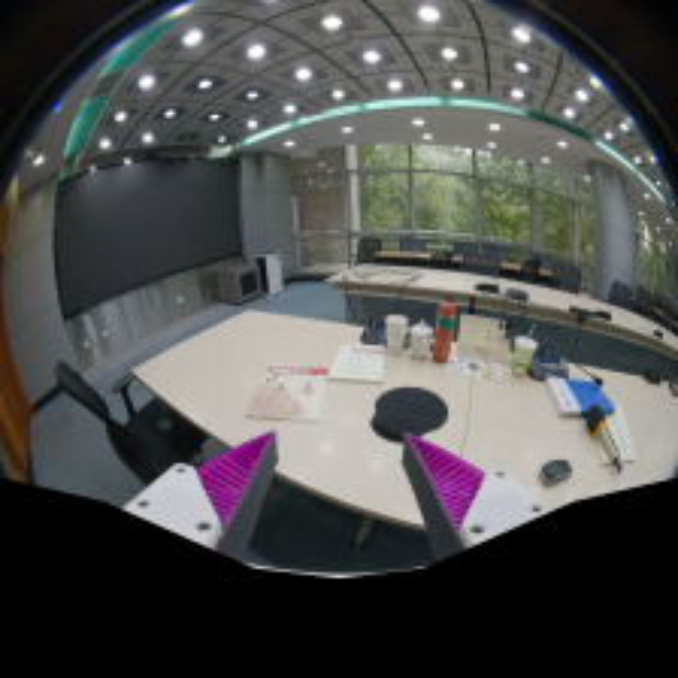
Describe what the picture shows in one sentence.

A two-fingered gripper faces a pale table holding papers, cups, a bottle and other small items in a large meeting room with a big dark screen and wide windows.

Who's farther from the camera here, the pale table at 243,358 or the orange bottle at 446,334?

The pale table.

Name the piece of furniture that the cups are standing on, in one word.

Table

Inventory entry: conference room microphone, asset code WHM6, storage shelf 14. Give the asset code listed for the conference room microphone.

Asset code WHM6

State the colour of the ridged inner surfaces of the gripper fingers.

The ridged inner surfaces of the gripper fingers are purple.

